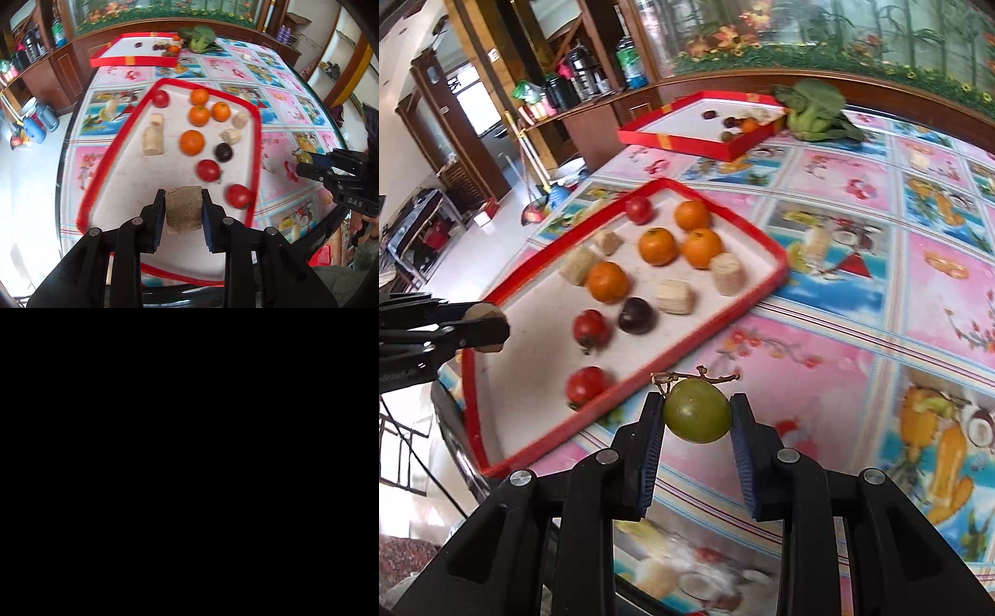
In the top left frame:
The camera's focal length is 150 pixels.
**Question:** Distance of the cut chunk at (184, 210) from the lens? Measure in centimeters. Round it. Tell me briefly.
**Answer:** In this image, the depth of the cut chunk at (184, 210) is roughly 10 cm.

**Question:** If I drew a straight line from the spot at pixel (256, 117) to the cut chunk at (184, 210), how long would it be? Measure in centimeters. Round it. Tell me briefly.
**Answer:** The spot at pixel (256, 117) and the cut chunk at (184, 210) are 23 cm apart.

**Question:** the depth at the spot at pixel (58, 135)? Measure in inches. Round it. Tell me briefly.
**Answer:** Measured from the camera, the spot at pixel (58, 135) is 42 in away.

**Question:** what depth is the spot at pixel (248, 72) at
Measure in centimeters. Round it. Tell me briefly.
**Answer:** From the viewpoint of this photo, the spot at pixel (248, 72) is 36 cm away.

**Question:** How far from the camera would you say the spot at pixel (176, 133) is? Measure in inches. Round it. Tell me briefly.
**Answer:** The range from the camera to the spot at pixel (176, 133) is 9 in.

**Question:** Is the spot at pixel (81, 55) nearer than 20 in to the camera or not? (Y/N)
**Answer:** N

